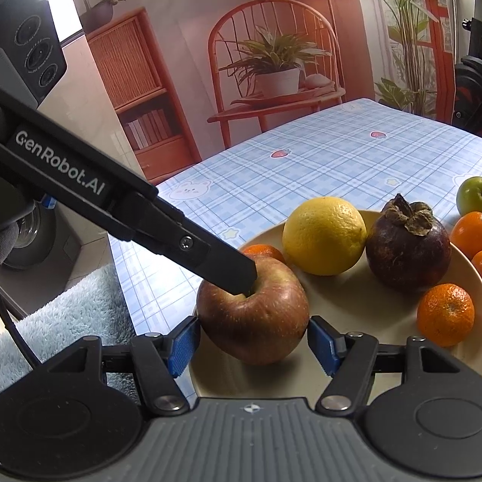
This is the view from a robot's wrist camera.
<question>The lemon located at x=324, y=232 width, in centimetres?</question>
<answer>5.7 cm.</answer>
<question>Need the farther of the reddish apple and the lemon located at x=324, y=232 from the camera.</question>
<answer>The lemon.</answer>
